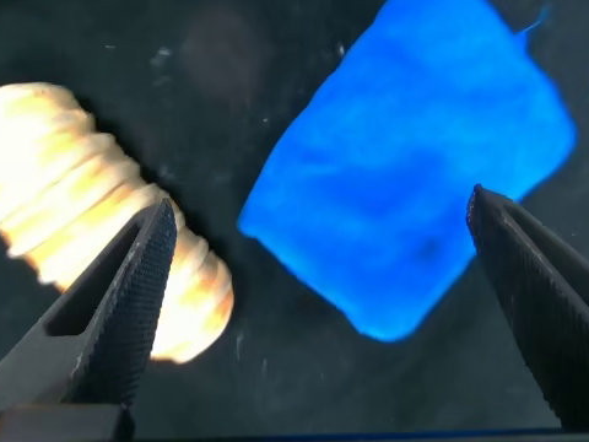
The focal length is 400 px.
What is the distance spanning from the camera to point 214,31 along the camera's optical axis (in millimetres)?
182

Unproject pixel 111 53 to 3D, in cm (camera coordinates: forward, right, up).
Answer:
(17.6, -8.2, 7.5)

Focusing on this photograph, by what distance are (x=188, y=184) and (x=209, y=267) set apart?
0.042 m

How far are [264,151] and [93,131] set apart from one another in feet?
0.259

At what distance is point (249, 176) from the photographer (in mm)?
203

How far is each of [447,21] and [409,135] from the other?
0.052 metres

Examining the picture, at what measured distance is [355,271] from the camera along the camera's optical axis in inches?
7.17

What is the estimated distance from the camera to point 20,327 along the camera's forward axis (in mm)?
196

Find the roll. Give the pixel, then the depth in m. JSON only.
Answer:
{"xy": [39, 160], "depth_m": 0.151}

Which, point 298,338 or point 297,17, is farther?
point 298,338

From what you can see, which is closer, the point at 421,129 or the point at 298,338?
the point at 421,129

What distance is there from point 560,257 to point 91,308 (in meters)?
0.102

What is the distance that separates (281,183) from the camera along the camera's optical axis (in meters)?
0.180

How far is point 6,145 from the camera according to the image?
0.148 meters

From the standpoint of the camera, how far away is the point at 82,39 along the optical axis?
0.172 m

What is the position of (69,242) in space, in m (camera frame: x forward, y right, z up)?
(0.160, -0.092, -0.009)

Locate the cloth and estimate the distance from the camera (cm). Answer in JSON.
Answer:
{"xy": [420, 160], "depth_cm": 18.8}

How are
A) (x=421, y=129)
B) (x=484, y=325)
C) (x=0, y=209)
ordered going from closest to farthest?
(x=0, y=209), (x=421, y=129), (x=484, y=325)

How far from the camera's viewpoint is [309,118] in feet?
0.606
